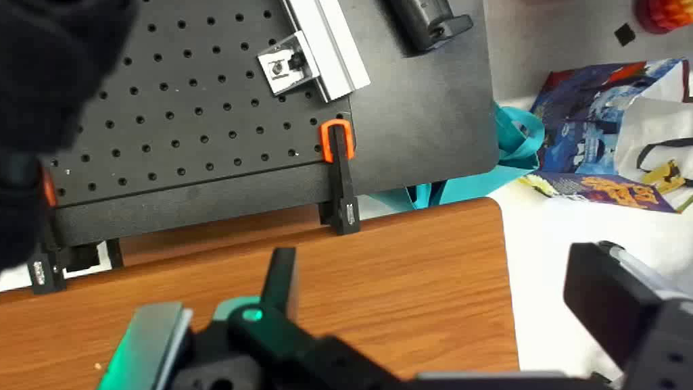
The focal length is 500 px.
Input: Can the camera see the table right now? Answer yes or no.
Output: Yes.
